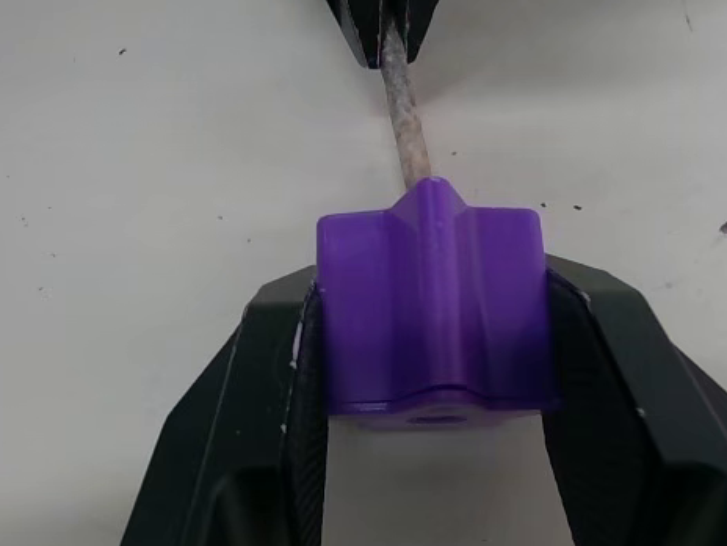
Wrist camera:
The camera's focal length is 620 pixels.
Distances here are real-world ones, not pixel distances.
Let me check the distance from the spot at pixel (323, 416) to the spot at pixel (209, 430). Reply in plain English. Looks like 0.021 m.
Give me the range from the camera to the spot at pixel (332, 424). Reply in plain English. Maybe 0.096 m.
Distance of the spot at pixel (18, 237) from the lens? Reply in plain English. The spot at pixel (18, 237) sits about 0.109 m away.
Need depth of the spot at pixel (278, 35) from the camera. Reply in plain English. I'd estimate 0.123 m.
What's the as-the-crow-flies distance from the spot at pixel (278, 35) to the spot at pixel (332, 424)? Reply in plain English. Looks like 0.078 m.
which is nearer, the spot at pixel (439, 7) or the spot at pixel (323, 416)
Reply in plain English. The spot at pixel (323, 416).
